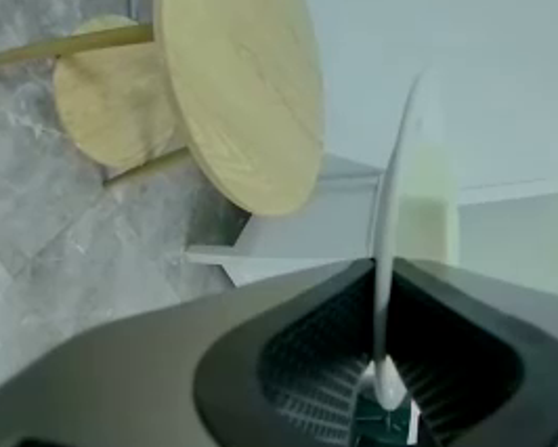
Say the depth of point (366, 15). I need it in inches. Maybe 34.5 in.
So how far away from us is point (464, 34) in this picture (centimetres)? 78.8 cm.
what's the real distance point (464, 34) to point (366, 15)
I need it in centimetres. The distance is about 35.7 cm.
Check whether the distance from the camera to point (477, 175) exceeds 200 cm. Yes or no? no
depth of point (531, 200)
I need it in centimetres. Roughly 118.4 cm from the viewpoint.
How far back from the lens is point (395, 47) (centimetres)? It's about 91.2 cm away.
